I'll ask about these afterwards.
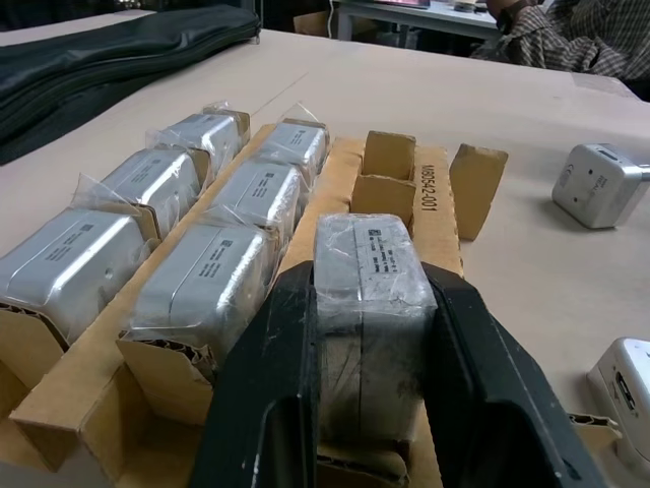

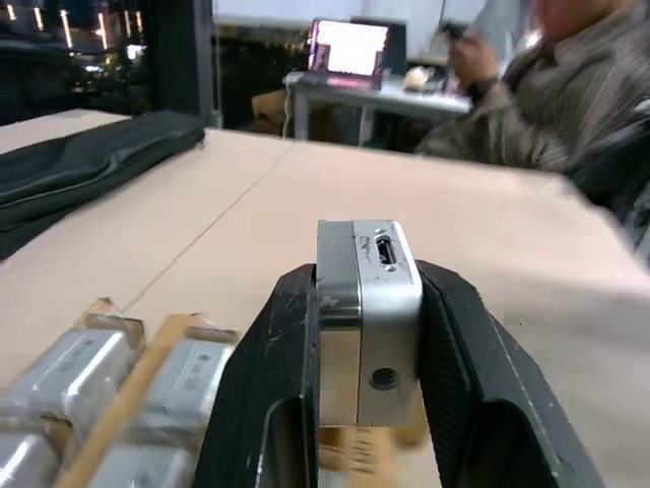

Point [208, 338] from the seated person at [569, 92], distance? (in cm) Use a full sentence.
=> The distance from point [208, 338] to the seated person at [569, 92] is 82.9 centimetres.
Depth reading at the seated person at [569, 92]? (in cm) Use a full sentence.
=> Measured from the camera, the seated person at [569, 92] is 73.7 centimetres away.
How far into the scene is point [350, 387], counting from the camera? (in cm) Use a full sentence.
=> Looking through the camera, point [350, 387] is about 8.8 centimetres away.
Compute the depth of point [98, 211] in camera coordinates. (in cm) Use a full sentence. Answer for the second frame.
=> The camera is separated from point [98, 211] by 36.1 centimetres.
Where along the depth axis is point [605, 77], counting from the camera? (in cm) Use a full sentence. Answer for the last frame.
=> The estimated depth of point [605, 77] from the camera is 70.0 centimetres.
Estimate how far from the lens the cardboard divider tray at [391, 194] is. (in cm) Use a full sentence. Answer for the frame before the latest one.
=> The cardboard divider tray at [391, 194] appears at a camera distance of 16.9 centimetres.
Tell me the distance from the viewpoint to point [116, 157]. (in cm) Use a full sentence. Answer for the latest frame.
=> The camera is separated from point [116, 157] by 39.1 centimetres.
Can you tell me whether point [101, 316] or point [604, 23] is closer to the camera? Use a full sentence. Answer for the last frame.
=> Between point [101, 316] and point [604, 23], the one more in the foreground is point [101, 316].
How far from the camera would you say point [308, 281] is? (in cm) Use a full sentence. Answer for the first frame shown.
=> Relative to the camera, point [308, 281] sits at a depth of 8.1 centimetres.
